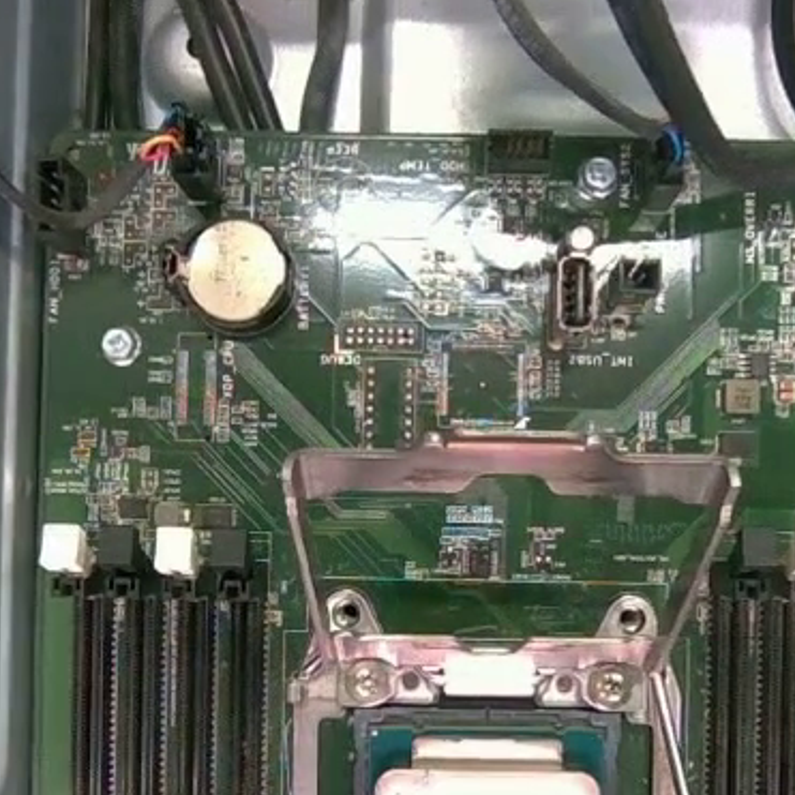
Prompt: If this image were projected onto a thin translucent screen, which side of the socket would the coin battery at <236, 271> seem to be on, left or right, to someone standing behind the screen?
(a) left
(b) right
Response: b

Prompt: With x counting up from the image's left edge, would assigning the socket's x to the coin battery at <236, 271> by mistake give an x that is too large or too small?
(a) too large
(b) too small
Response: a

